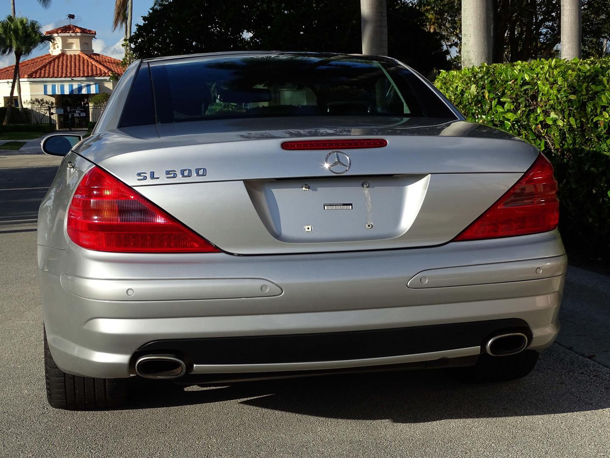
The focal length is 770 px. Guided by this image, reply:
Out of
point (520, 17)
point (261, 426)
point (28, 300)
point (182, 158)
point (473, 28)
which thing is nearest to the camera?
point (182, 158)

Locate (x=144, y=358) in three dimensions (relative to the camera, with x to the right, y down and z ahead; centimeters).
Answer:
(-58, 47, 277)

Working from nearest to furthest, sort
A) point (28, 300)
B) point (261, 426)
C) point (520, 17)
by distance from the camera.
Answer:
point (261, 426) → point (28, 300) → point (520, 17)

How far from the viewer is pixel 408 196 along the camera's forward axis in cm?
285

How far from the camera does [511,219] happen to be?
9.70ft

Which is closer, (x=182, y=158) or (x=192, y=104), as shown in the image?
(x=182, y=158)

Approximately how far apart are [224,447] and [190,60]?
201 centimetres

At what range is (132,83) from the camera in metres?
3.67

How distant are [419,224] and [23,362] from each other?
8.21 feet

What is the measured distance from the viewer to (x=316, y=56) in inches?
169

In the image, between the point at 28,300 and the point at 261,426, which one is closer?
the point at 261,426

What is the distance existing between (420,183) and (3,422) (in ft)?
6.89

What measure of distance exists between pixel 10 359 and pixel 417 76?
8.93 ft

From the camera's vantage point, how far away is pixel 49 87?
6128 centimetres

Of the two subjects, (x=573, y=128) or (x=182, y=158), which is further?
(x=573, y=128)

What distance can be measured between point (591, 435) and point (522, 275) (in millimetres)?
807

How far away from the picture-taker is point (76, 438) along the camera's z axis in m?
3.19

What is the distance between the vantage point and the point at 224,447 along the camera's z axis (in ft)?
10.2

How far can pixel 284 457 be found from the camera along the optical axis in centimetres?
300

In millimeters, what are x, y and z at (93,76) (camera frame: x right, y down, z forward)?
(-16954, -12227, 61438)

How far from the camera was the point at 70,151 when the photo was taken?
136 inches

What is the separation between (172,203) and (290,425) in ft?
3.84

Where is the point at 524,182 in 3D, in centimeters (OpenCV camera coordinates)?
(86, -18, 299)
